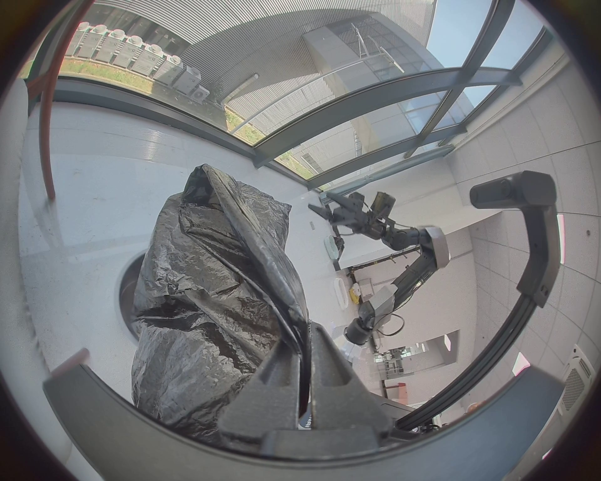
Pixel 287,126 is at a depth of 958mm.
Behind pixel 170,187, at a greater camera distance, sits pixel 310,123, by 400mm.
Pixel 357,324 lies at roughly 535mm from the camera.
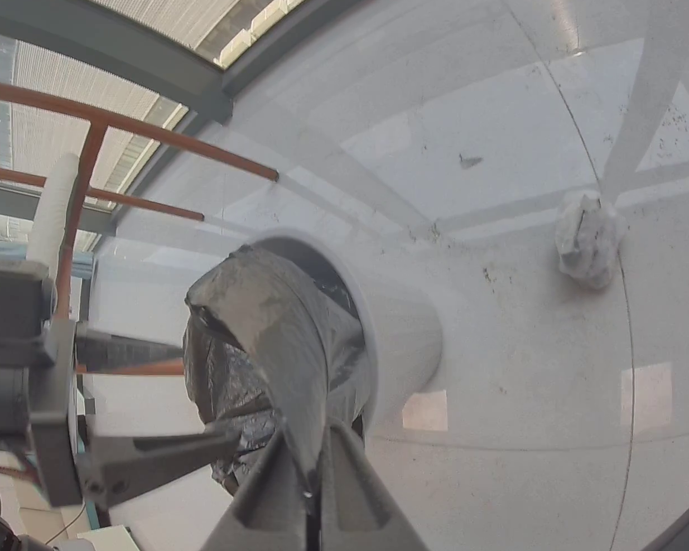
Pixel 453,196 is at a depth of 372mm.
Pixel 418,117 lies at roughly 395mm from the camera.
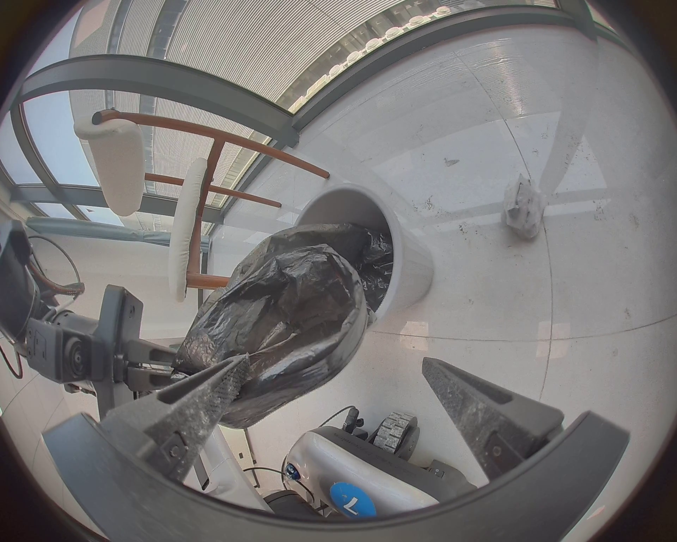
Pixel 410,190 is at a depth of 411mm.
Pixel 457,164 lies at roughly 328mm from the camera.
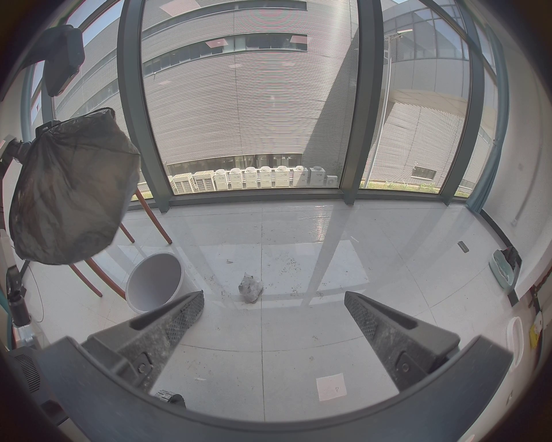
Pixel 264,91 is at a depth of 642mm.
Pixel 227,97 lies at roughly 648mm from the camera.
